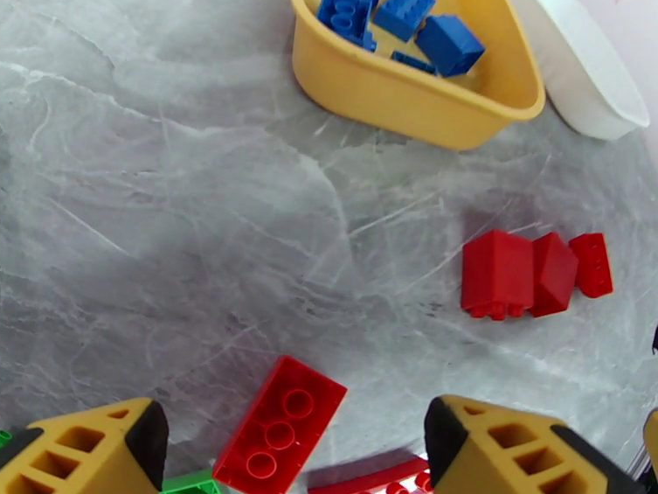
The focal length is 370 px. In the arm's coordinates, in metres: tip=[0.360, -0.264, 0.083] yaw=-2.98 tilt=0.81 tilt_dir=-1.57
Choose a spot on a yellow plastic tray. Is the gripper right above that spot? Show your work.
Yellow plastic tray: pixel (363, 86)
Spot straight below the gripper: (279, 396)
Offset right in the image ≈ 0.036 m
Offset up in the image ≈ 0.144 m
Image right, in the arm's axes = (cos(yaw), sin(yaw)) = (cos(-2.98), sin(-2.98)) = (-0.987, -0.161)
Image up, in the arm's axes = (-sin(yaw), cos(yaw)) = (0.161, -0.987)
Move = offset right · image right + offset up · image up = 0.036 · (-0.987, -0.161) + 0.144 · (0.161, -0.987) = (-0.012, -0.148) m
Goal = tip + move = (0.360, -0.264) + (-0.012, -0.148) = (0.348, -0.412) m
Length of the move = √((-0.012)² + (-0.148)²) = 0.148 m
Lined up (within 0.02 m)? 0.148 ≥ 0.02, so no
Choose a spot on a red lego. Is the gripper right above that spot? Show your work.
Red lego: pixel (287, 418)
Spot straight below the gripper: (279, 396)
Offset right in the image ≈ 0.003 m
Offset up in the image ≈ -0.010 m
Image right, in the arm's axes = (cos(yaw), sin(yaw)) = (cos(-2.98), sin(-2.98)) = (-0.987, -0.161)
Image up, in the arm's axes = (-sin(yaw), cos(yaw)) = (0.161, -0.987)
Move = offset right · image right + offset up · image up = 0.003 · (-0.987, -0.161) + (-0.010) · (0.161, -0.987) = (-0.005, 0.009) m
Goal = tip + move = (0.360, -0.264) + (-0.005, 0.009) = (0.355, -0.255) m
Length of the move = √((-0.005)² + 0.009²) = 0.010 m
Lined up (within 0.02 m)? 0.010 < 0.02, so yes
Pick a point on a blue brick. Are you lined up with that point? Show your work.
Blue brick: pixel (406, 8)
Spot straight below the gripper: (279, 396)
Offset right in the image ≈ 0.091 m
Offset up in the image ≈ 0.260 m
Image right, in the arm's axes = (cos(yaw), sin(yaw)) = (cos(-2.98), sin(-2.98)) = (-0.987, -0.161)
Image up, in the arm's axes = (-sin(yaw), cos(yaw)) = (0.161, -0.987)
Move = offset right · image right + offset up · image up = 0.091 · (-0.987, -0.161) + 0.260 · (0.161, -0.987) = (-0.048, -0.271) m
Goal = tip + move = (0.360, -0.264) + (-0.048, -0.271) = (0.312, -0.535) m
Length of the move = √((-0.048)² + (-0.271)²) = 0.275 m
Lined up (within 0.02 m)? 0.275 ≥ 0.02, so no
